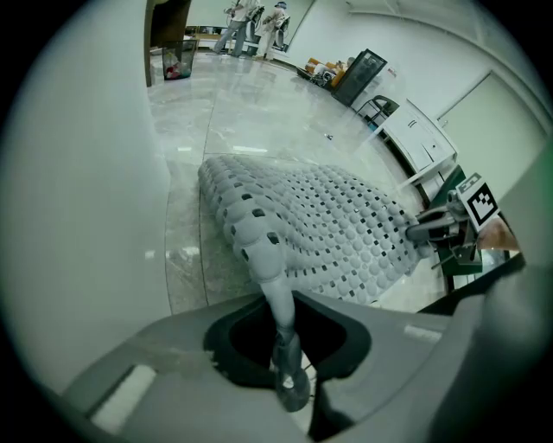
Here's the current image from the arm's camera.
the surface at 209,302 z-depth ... 18.9 centimeters
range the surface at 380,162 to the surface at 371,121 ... 186.2 centimeters
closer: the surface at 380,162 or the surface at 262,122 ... the surface at 262,122
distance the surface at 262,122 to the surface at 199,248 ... 51.0 centimeters
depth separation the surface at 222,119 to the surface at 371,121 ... 136.5 centimeters
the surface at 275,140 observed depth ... 41.5 centimeters
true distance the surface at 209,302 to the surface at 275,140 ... 49.8 centimeters
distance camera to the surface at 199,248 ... 21.5 centimeters
